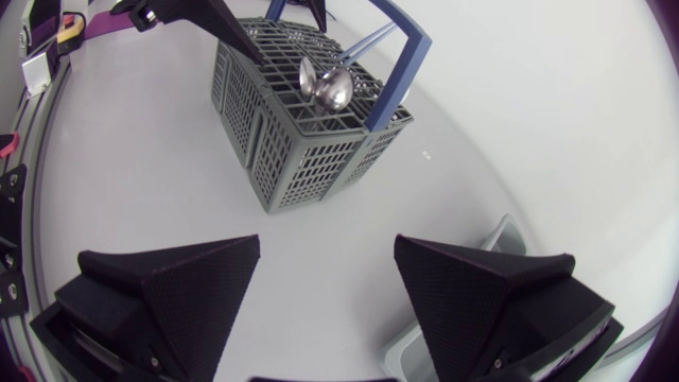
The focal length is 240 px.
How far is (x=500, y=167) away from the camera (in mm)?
561

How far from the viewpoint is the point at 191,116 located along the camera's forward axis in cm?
27.8

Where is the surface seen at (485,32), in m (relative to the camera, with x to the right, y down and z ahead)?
(0.428, -0.404, 0.470)

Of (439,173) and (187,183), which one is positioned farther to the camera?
(439,173)

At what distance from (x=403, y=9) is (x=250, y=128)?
28.73 inches

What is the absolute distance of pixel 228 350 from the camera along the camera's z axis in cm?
15.1

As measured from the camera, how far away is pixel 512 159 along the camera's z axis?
52.7cm

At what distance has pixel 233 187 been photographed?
0.810ft

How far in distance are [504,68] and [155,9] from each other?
717 millimetres

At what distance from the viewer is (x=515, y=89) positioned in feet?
1.54

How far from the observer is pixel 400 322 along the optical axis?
22.5 centimetres

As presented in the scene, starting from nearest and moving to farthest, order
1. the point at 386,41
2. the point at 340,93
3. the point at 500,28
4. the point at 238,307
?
1. the point at 238,307
2. the point at 340,93
3. the point at 500,28
4. the point at 386,41

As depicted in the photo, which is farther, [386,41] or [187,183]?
[386,41]

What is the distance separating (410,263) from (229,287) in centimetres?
6.8

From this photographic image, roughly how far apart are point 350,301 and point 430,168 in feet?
0.99

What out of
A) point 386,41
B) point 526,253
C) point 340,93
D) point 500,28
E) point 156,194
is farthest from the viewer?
point 386,41

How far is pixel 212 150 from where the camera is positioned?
10.32 inches

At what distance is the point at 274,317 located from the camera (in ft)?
0.61

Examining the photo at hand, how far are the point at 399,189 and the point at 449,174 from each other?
165 mm

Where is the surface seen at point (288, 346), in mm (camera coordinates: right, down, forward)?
(-37, 148, 173)

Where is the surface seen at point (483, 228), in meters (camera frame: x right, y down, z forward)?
(0.296, 0.096, 0.391)

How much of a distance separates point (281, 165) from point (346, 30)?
2.674 feet

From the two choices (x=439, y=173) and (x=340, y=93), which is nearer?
(x=340, y=93)
